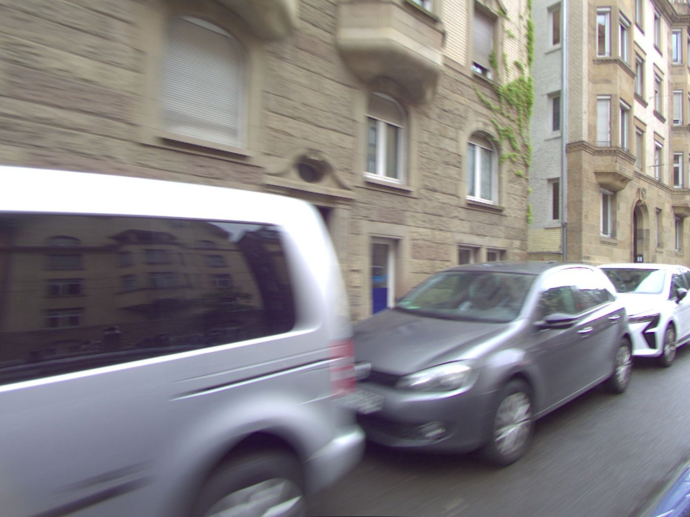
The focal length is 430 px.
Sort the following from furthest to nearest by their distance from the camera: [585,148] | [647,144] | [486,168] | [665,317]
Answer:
[647,144], [585,148], [486,168], [665,317]

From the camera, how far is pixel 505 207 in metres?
11.4

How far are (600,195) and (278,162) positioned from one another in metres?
13.8

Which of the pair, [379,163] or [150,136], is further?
[379,163]

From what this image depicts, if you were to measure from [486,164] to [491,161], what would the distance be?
291mm

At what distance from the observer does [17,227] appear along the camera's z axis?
145cm

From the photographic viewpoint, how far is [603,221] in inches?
629

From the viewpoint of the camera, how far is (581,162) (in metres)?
15.1

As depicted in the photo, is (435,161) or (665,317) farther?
(435,161)

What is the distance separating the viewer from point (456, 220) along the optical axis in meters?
10.2

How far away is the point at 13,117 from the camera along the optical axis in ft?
16.6

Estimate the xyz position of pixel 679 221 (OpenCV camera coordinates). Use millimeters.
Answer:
(19234, -2039, 23874)

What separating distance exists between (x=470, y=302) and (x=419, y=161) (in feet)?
16.0

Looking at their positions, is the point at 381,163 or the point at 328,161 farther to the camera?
the point at 381,163

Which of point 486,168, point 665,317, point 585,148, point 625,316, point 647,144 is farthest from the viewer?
point 647,144

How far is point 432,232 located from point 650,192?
1606 cm

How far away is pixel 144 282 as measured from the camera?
63.1 inches

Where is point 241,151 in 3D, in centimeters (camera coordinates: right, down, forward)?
(-160, -161, 671)

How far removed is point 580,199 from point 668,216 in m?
10.1

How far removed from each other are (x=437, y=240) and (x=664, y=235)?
18.1 meters

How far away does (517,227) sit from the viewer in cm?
1204

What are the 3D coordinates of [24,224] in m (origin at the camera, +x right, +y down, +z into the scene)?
(-1.01, -0.11, 1.39)

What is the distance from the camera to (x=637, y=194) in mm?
18439
